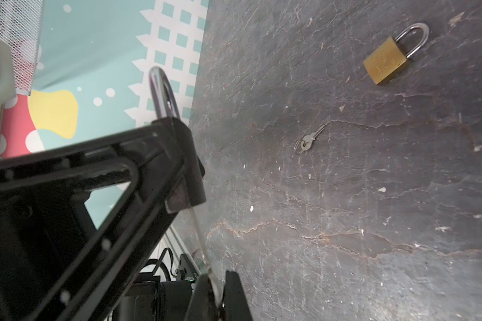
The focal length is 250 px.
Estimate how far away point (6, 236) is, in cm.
7.7
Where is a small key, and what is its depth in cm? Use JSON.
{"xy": [307, 140], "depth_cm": 25.7}
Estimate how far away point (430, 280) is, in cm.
15.1
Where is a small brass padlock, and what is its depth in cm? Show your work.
Location: (383, 64)
Endpoints: (387, 39), (407, 61)
Size in the image = sqrt((407 - 387)^2 + (61 - 39)^2) = 30 px
Physical size: about 2.2 cm
Distance = focal length * physical size / size in the image = 250 * 2.2 / 30 = 18.3 cm
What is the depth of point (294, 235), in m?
0.26
